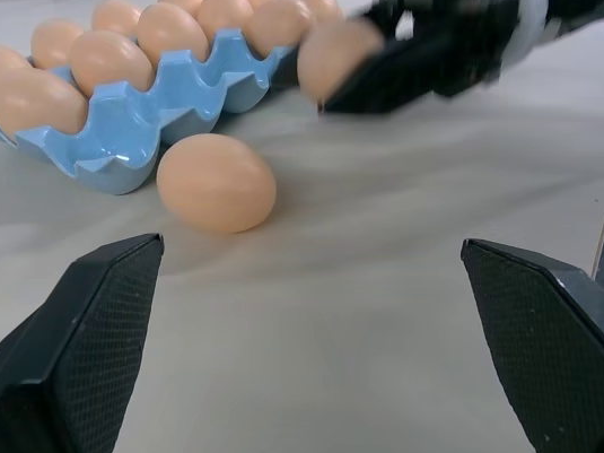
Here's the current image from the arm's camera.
I need the width of the egg at (216, 182).
(A) 7 cm (B) 11 cm (C) 17 cm (D) 5 cm
Answer: (D)
What distance separates the egg at (216, 182) from the camera?
(A) 17 cm (B) 10 cm (C) 6 cm
Answer: (A)
